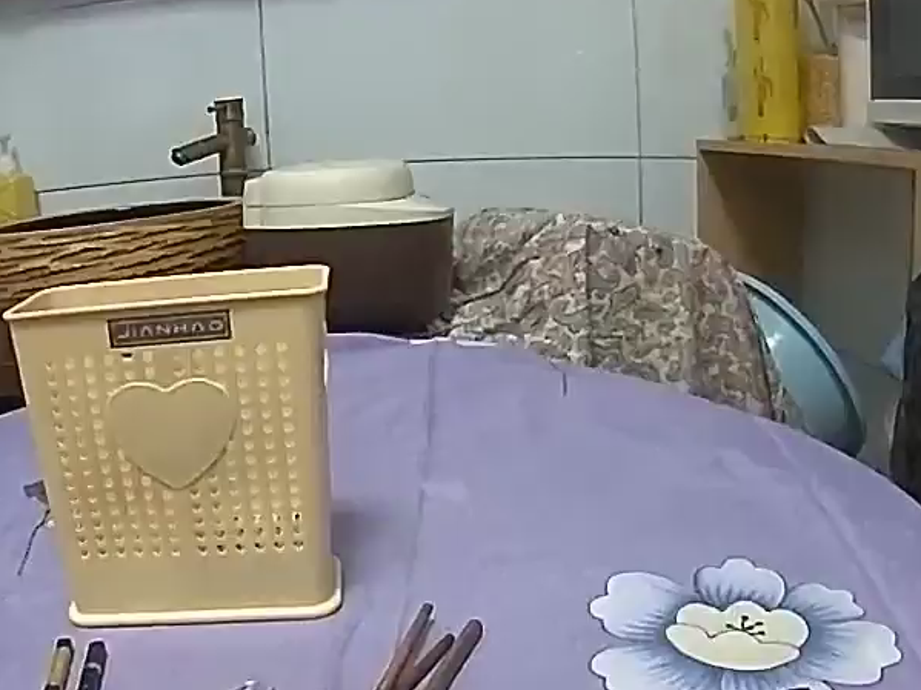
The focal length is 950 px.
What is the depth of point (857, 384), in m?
1.300
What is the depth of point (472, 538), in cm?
50.9
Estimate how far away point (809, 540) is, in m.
0.467
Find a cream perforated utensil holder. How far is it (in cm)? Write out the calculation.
Pixel: (180, 400)
Endpoints: (38, 454), (326, 440)
Size in pixels = sqrt((326 - 38)**2 + (454 - 440)**2) = 288 px
Physical size ~ 13.1 cm
Depth = focal length * physical size / size in pixels = 950 * 13.1 / 288 = 43.2 cm
